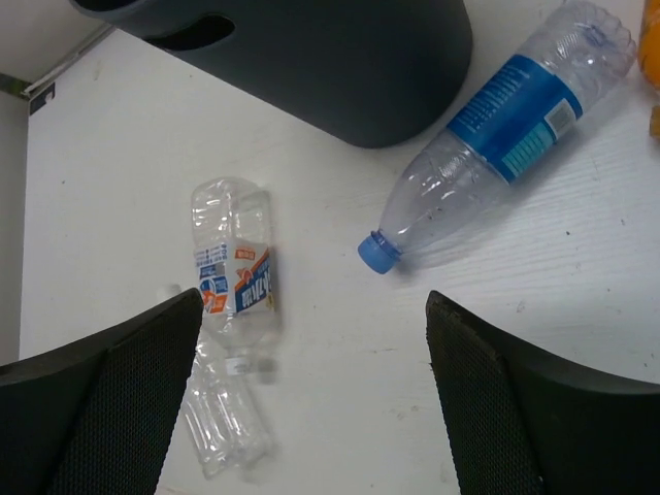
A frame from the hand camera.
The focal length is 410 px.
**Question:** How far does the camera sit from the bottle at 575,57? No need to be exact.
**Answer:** 25 cm from the camera.

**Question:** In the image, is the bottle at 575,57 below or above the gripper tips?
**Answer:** In the image, the bottle at 575,57 is above the gripper tips.

